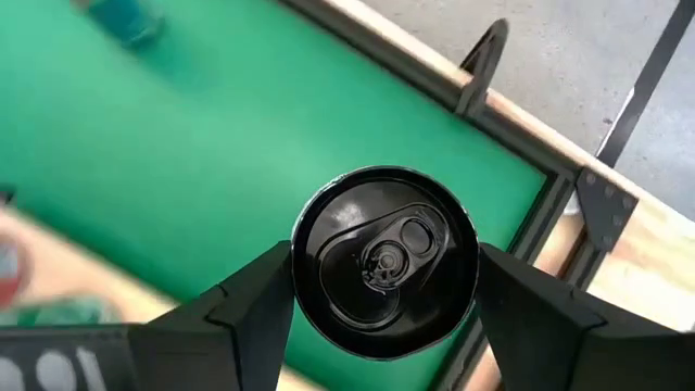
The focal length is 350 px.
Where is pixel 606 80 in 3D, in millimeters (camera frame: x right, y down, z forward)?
(833, -383, 1145)

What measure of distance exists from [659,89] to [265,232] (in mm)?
1464

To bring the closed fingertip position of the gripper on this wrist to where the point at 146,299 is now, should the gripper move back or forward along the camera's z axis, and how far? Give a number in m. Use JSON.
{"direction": "forward", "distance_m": 0.162}

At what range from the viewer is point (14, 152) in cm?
30.9

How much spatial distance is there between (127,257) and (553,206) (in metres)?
0.385

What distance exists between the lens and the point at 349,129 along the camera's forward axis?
0.328m

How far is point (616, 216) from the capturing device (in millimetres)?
324

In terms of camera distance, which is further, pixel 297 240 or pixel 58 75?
pixel 58 75

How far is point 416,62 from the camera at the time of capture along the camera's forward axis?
0.329 metres

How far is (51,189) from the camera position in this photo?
1.009 feet

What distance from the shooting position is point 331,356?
0.313 m

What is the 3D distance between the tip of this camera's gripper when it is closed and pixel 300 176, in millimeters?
222

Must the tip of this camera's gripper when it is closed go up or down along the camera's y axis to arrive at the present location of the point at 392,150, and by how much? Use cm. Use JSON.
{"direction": "up", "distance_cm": 6.2}

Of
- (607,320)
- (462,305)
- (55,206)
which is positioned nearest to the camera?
(607,320)

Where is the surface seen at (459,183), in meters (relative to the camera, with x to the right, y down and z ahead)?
(0.101, -0.014, 0.330)

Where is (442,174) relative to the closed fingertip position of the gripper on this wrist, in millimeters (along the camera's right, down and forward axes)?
(74, -40, 220)

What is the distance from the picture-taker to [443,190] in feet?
0.334

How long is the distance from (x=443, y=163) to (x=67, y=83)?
352mm

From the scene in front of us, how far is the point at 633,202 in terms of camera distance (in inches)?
12.88

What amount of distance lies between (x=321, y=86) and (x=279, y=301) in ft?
0.908

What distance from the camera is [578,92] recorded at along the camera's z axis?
1136 mm

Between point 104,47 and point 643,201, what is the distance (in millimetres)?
539

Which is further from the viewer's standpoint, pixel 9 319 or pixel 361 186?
pixel 9 319

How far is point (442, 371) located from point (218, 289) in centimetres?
29.5

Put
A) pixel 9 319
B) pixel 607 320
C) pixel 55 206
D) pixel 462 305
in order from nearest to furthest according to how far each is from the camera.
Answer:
1. pixel 607 320
2. pixel 462 305
3. pixel 9 319
4. pixel 55 206

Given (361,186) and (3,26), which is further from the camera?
(3,26)

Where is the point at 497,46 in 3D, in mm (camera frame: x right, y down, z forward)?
(121, -125, 290)
